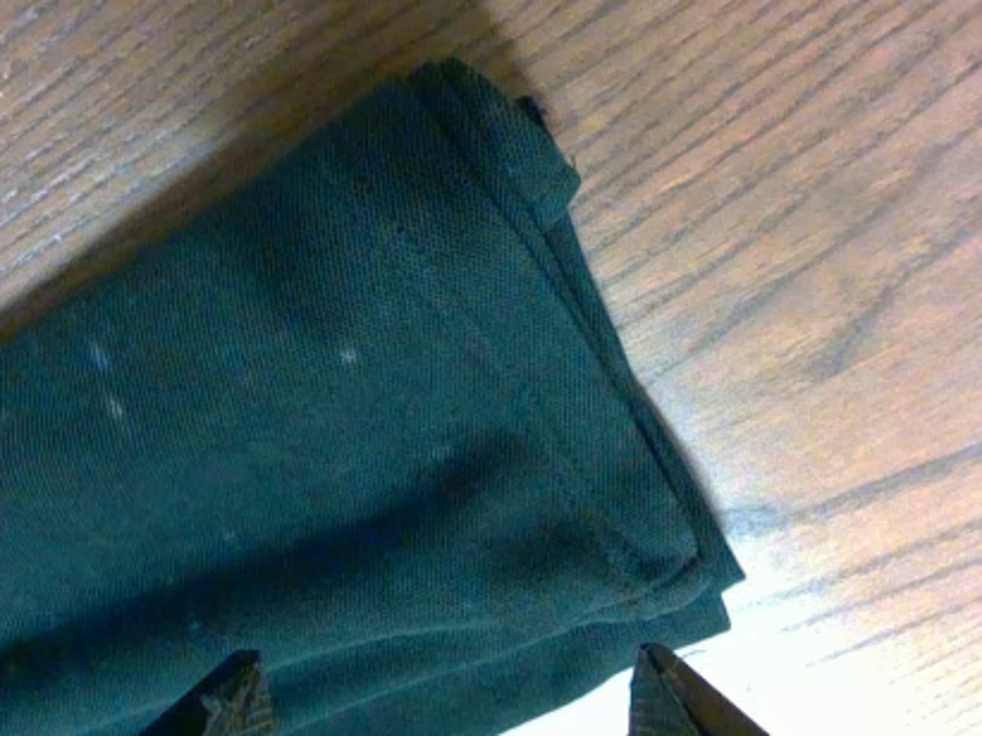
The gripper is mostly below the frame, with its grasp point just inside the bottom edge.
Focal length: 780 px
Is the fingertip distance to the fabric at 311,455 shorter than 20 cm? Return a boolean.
True

